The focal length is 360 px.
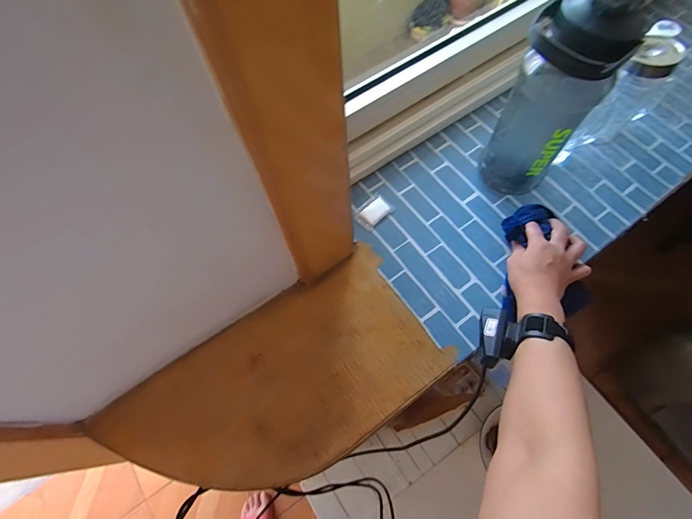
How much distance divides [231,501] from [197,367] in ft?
3.020

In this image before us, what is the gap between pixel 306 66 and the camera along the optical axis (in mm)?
259

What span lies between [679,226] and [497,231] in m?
1.202

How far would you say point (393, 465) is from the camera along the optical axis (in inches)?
33.16

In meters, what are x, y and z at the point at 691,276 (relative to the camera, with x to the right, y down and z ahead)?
(1.201, 0.060, 1.259)

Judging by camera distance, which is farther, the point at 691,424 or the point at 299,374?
the point at 691,424

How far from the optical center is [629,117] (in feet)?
1.996

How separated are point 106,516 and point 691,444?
179.8 centimetres

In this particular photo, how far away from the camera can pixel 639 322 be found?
1331 mm

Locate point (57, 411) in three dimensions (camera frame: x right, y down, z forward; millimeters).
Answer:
(-342, 180, 429)

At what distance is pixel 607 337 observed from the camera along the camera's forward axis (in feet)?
4.550

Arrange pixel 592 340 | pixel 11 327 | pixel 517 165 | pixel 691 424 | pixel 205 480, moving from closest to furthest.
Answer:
pixel 11 327
pixel 205 480
pixel 517 165
pixel 691 424
pixel 592 340

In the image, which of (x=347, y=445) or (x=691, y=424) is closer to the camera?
(x=347, y=445)

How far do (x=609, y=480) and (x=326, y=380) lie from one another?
0.888 meters

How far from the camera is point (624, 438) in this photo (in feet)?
3.020

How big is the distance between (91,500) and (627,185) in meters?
1.669

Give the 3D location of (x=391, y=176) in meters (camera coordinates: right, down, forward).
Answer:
(0.079, -0.145, 0.631)

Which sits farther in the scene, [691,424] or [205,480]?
[691,424]

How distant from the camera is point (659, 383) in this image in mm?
1138

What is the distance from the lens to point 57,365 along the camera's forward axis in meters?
0.388

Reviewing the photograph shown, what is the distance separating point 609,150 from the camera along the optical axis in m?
0.633

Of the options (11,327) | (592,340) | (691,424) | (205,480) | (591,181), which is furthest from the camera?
(592,340)

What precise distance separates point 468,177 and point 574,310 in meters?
0.266
